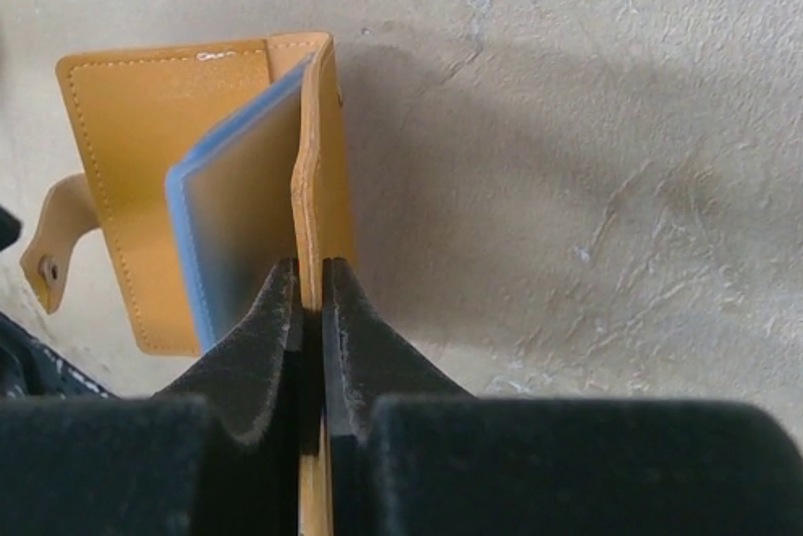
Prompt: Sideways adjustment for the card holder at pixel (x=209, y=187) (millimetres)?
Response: 20 mm to the left

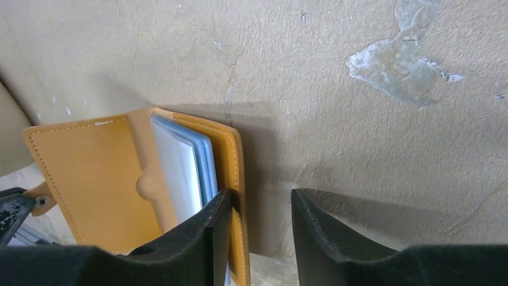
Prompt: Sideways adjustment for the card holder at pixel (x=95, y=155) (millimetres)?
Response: 106 mm to the left

